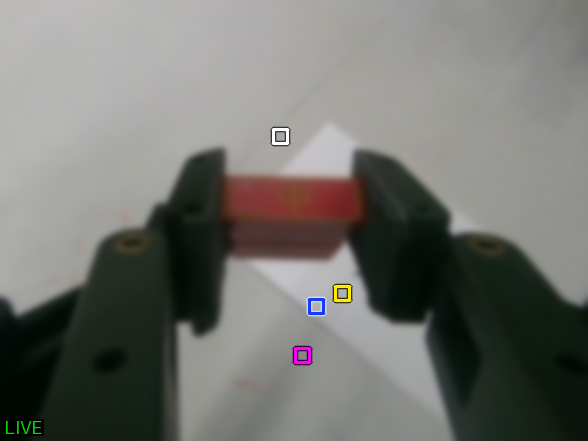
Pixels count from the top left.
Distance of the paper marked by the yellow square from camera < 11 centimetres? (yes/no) No
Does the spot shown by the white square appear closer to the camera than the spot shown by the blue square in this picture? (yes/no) No
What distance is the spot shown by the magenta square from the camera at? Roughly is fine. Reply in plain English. That's 19 centimetres.
